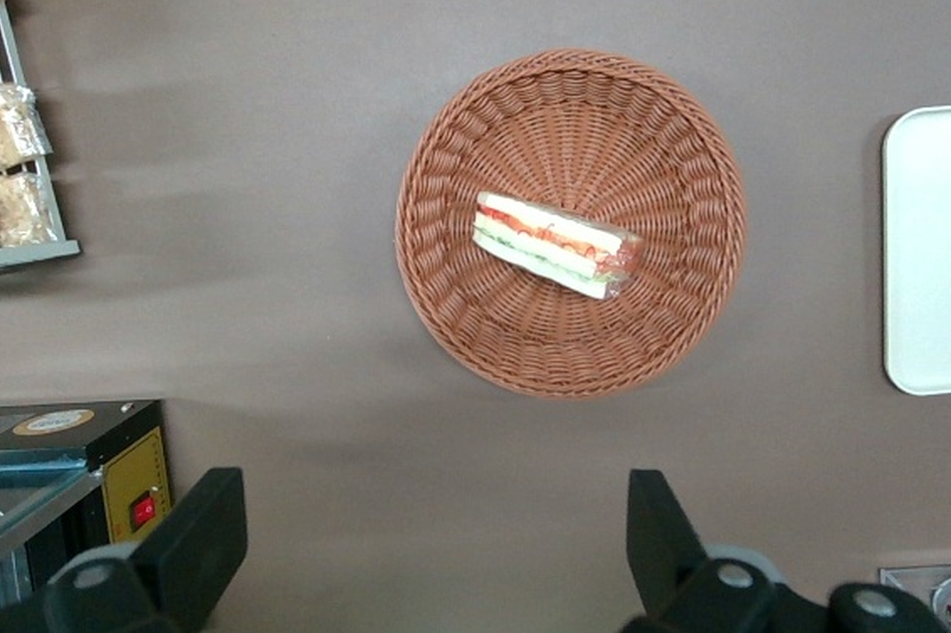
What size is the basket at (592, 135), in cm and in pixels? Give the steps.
Actual size ≈ 29.3 cm
Edge pixels: (492, 379), (649, 67)
Size in pixels = √((649 − 492)² + (379 − 67)²) = 349 px
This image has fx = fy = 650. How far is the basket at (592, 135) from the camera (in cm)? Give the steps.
Distance = focal length × actual size / size in pixels = 650 × 29.3 / 349 = 54.6 cm
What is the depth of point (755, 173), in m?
0.593
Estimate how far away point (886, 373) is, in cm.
61.5
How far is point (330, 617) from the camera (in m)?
0.659
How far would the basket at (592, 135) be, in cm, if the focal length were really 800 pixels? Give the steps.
Distance = focal length × actual size / size in pixels = 800 × 29.3 / 349 = 67.2 cm
